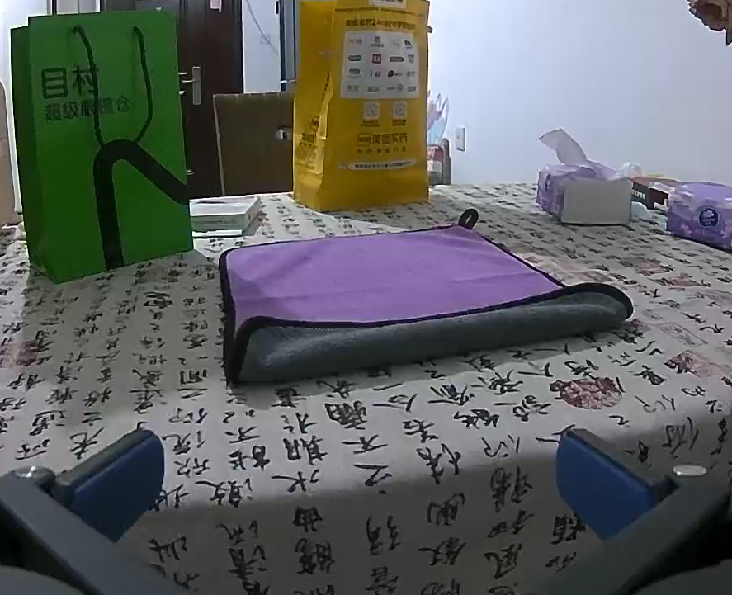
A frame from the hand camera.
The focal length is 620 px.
**Question:** the depth at the surface at 96,239? Reply in plain English.
**Answer:** Measured from the camera, the surface at 96,239 is 58.8 centimetres away.

**Question:** Give me the direct distance from the surface at 445,352 to the surface at 617,563. Reply in plain English.
**Answer:** The 3D distance between the surface at 445,352 and the surface at 617,563 comes to 33.6 centimetres.

**Question:** What's the depth to the surface at 445,352? Reply in plain English.
**Answer:** From the viewpoint of this photo, the surface at 445,352 is 40.3 centimetres away.

**Question:** Find the real distance, not the image one, between the surface at 284,431 and the surface at 403,492. Reply in plain English.
**Answer:** The surface at 284,431 and the surface at 403,492 sit about 7.5 centimetres from each other.

